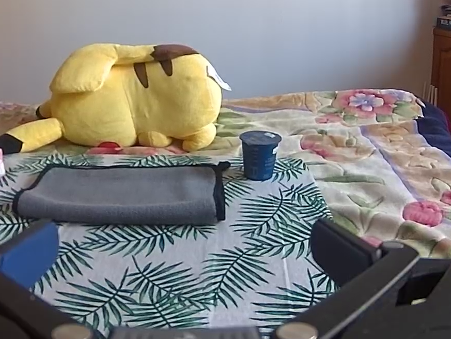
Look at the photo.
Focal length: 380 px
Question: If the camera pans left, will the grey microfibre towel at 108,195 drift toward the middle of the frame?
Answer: Yes

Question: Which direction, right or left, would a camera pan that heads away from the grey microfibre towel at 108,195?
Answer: Right

